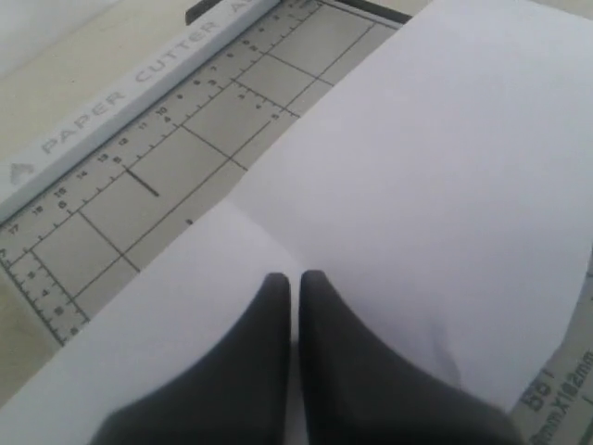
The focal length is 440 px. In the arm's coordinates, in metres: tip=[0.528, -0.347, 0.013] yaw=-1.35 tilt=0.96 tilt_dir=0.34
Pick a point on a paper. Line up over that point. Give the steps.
Paper: pixel (433, 184)
Where the gripper would land: (293, 318)
Offset right in the picture ≈ 0.047 m
Offset up in the picture ≈ 0.043 m
Picture right, in the arm's axes = (cos(yaw), sin(yaw)) = (cos(-1.35), sin(-1.35)) = (0.219, -0.976)
Picture up, in the arm's axes = (-sin(yaw), cos(yaw)) = (0.976, 0.219)
Move = offset right · picture right + offset up · picture up = 0.047 · (0.219, -0.976) + 0.043 · (0.976, 0.219) = (0.052, -0.036) m
Target = tip + move = (0.528, -0.347) + (0.052, -0.036) = (0.580, -0.383) m
Length of the move = √(0.052² + (-0.036)²) = 0.063 m
Lined up before the move (within 0.02 m)? 0.063 ≥ 0.02, so no
